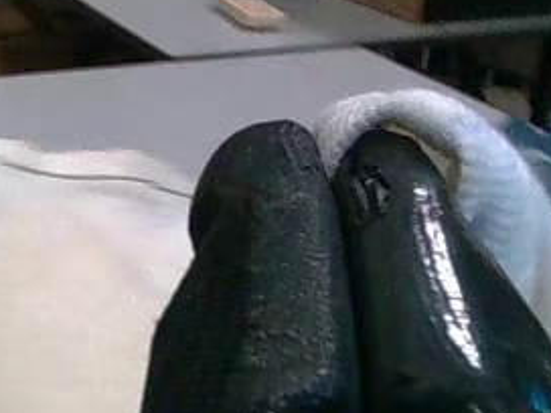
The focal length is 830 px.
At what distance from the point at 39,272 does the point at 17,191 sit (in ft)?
0.146

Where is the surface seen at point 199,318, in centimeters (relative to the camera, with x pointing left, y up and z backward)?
(0.6, -0.9, -6.7)

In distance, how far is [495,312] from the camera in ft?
0.222

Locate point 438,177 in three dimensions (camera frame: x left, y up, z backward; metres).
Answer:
(-0.017, 0.003, -0.087)

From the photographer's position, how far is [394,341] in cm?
6.5

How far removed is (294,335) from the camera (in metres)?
0.063

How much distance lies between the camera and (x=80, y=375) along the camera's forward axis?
200mm

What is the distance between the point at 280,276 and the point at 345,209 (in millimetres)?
17

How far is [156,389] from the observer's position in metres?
0.066

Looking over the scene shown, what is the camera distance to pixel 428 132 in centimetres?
9.2

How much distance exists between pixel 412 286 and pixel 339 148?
0.085 ft

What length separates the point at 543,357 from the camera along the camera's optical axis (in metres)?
0.067

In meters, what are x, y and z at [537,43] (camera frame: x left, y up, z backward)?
(-0.338, 0.210, -1.051)

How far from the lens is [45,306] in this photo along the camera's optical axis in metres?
0.220

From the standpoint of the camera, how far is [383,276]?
0.071 meters
